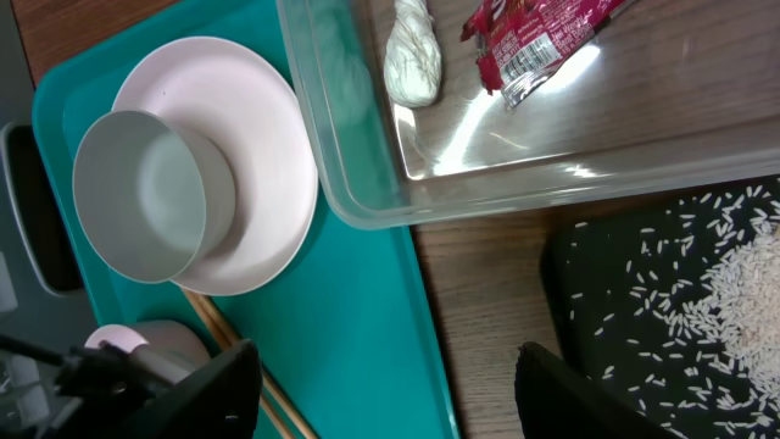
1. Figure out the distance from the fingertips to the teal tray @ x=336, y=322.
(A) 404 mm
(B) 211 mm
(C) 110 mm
(B)
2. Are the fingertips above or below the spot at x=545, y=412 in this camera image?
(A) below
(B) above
(B)
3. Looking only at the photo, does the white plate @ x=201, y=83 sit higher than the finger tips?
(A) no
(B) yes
(B)
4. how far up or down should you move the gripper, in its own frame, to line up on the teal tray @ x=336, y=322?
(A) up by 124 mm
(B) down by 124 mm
(B)
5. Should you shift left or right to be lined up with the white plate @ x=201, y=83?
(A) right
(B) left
(B)
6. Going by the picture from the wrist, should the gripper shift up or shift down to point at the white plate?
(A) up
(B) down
(A)
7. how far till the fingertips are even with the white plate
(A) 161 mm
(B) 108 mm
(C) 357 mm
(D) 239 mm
(D)
